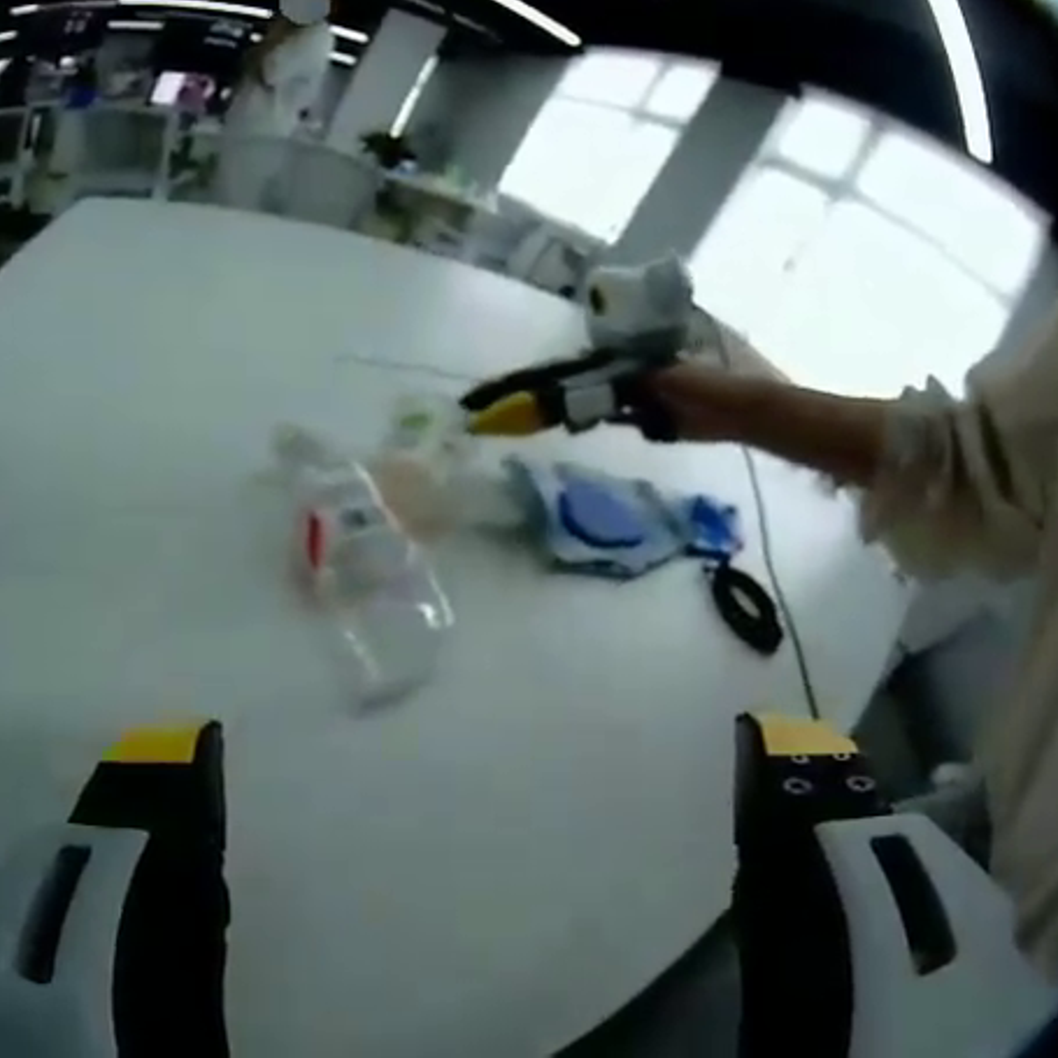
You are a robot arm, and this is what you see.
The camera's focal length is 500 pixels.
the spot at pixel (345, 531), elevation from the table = 5.2 cm
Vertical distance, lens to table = 22.6 cm
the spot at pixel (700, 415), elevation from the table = 14.9 cm
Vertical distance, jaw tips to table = 11.7 cm
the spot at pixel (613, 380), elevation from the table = 13.7 cm
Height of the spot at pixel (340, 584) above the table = 2.9 cm
